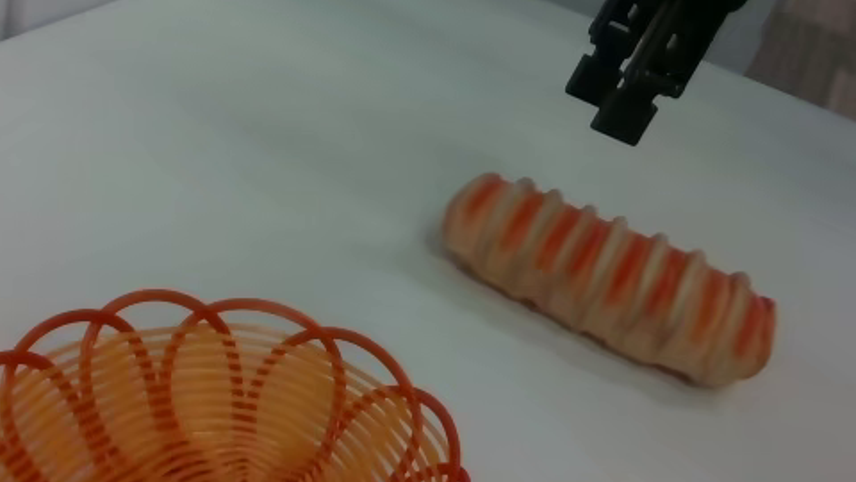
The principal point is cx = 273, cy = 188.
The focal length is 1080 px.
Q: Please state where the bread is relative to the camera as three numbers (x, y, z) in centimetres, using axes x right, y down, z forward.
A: (14.3, 4.2, 42.8)
